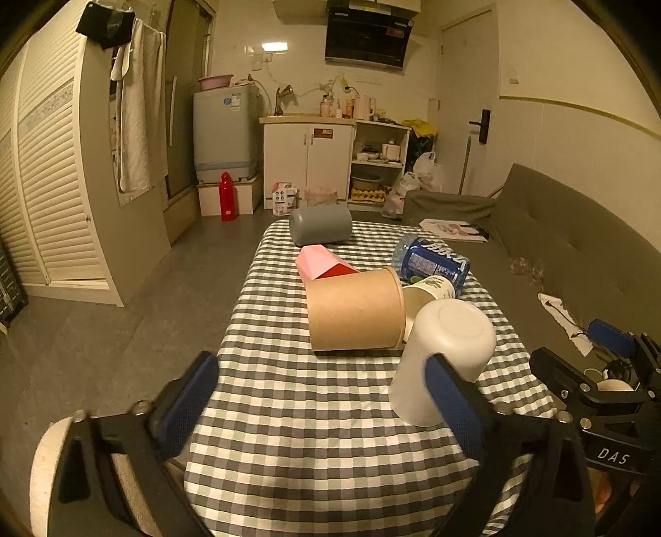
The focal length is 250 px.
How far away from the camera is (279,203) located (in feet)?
6.261

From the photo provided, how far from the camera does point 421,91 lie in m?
1.778

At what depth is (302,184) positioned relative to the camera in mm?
1952

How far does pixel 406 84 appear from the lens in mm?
1750

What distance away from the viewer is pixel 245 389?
21.5cm

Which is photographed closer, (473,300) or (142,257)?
(473,300)

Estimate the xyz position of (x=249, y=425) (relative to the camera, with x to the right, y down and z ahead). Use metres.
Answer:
(-0.061, 0.121, 0.185)

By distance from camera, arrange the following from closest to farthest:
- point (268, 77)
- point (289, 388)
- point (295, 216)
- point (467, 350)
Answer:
point (467, 350), point (289, 388), point (295, 216), point (268, 77)

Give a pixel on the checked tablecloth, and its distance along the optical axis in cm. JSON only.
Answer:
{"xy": [314, 413], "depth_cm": 20.0}

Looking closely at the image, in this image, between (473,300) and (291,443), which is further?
(473,300)

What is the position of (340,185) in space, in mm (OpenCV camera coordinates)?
(159, -796, 1972)

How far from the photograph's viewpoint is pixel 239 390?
21.3cm

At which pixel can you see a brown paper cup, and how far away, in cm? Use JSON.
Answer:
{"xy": [355, 310], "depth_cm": 22.0}

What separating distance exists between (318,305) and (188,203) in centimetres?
190.7

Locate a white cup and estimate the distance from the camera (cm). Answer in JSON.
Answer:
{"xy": [451, 330], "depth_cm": 15.3}

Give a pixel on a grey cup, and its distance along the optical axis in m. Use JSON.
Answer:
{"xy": [320, 225], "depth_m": 0.431}

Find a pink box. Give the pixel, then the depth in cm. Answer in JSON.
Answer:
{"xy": [322, 264], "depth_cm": 29.7}

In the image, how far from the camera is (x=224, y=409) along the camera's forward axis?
194mm

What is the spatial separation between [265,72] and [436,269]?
94.63 inches

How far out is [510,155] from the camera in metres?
1.027

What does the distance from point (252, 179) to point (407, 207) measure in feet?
4.171

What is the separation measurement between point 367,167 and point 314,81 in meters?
0.967
